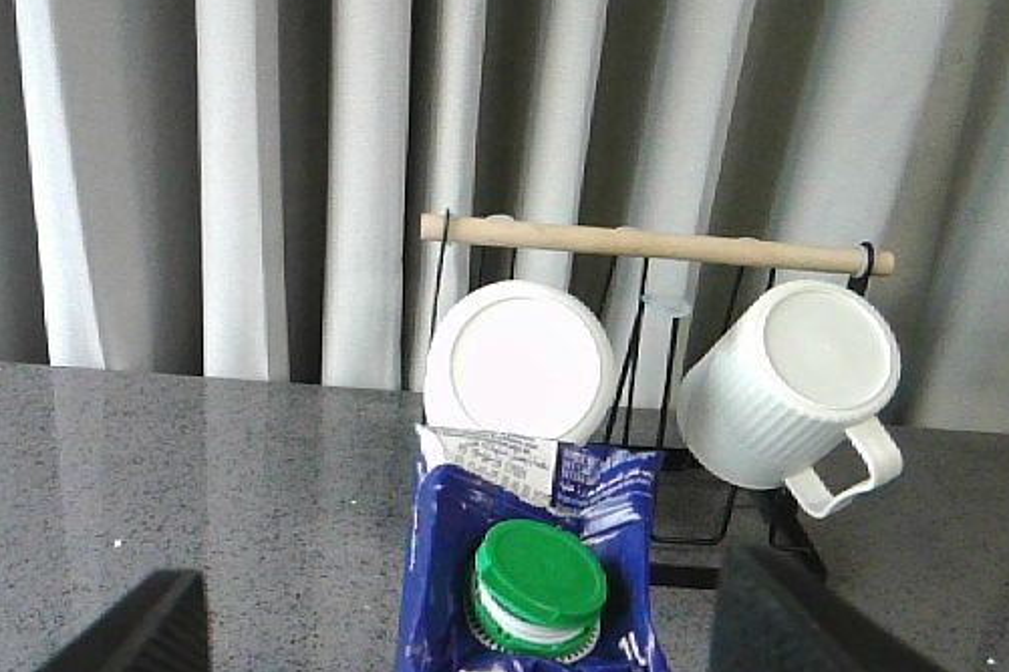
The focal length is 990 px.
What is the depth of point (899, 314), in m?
0.72
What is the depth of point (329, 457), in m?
0.62
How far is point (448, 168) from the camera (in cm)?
62.4
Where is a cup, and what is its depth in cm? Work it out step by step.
Pixel: (796, 379)
Opposite edges: (734, 481), (889, 326)
Size in the image = √((889 − 734)² + (481 − 326)²) = 219 px
Actual size ≈ 10.9 cm
Distance = focal length × actual size / size in the image = 990 × 10.9 / 219 = 49.3 cm
